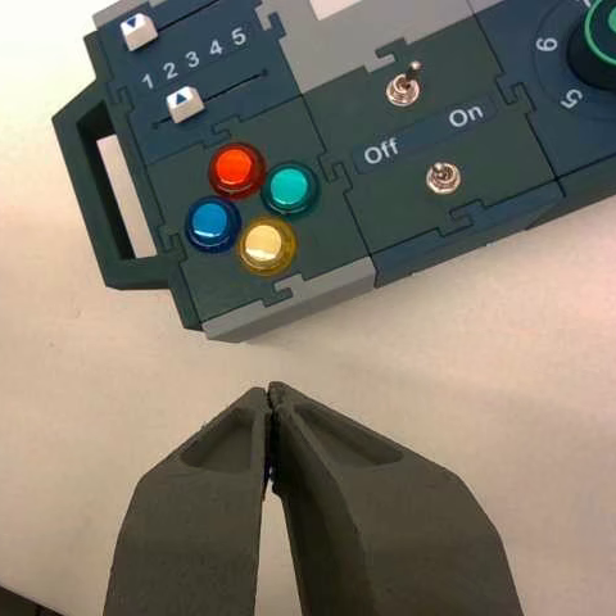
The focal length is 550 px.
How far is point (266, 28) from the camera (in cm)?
31.4
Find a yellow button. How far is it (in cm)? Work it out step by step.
Location: (268, 240)
Opposite edges: (267, 218), (267, 275)
Size in the image = 275 - 218 = 57 px
True size ≈ 3.1 cm
Distance from the camera = focal length × true size / size in the image = 550 × 3.1 / 57 = 29.9 cm
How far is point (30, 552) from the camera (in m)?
0.41
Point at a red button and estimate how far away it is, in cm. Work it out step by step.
Location: (238, 167)
Opposite edges: (209, 170), (265, 170)
Size in the image = 265 - 209 = 56 px
True size ≈ 3.1 cm
Distance from the camera = focal length × true size / size in the image = 550 × 3.1 / 56 = 30.4 cm
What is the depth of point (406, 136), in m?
0.29
